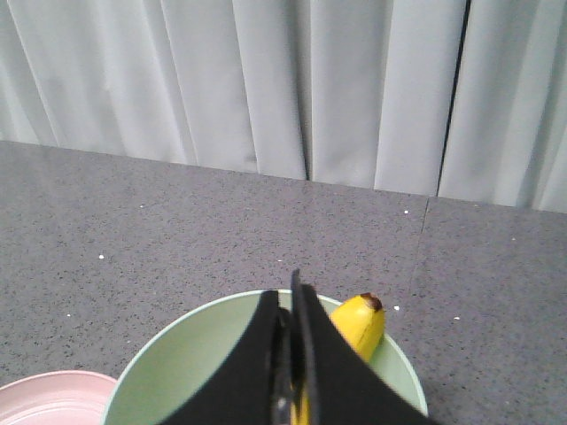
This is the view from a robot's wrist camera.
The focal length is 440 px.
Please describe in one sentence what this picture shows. A dark gripper reaches over a round, light-coloured dish containing a yellow object with a dark tip, with part of another dish beside it on a grey speckled surface and pale curtains behind.
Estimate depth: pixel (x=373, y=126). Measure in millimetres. 626 mm
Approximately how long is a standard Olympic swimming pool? 50 metres
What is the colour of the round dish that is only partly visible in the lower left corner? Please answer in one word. Pink
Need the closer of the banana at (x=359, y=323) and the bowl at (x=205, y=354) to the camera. the banana
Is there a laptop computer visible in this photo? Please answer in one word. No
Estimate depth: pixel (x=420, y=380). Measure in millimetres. 387 mm
